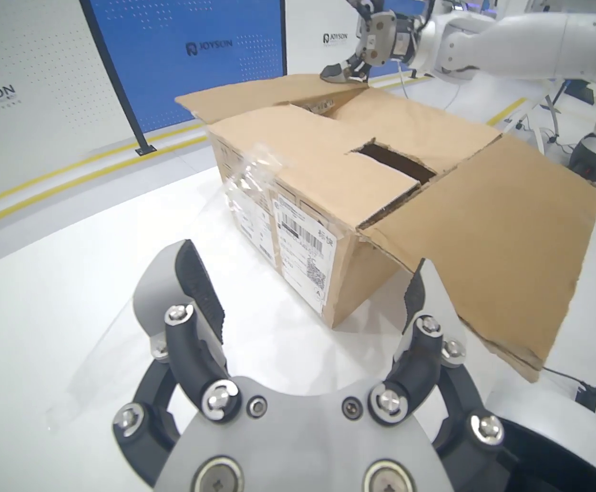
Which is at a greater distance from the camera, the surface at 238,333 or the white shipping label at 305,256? the surface at 238,333
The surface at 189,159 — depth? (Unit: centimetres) 174.9 cm
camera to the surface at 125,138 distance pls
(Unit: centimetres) 174.5 cm
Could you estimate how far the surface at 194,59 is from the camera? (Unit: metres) 1.709 m
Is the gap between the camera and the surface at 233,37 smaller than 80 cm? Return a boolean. false
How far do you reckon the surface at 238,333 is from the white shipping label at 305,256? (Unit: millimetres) 131 mm
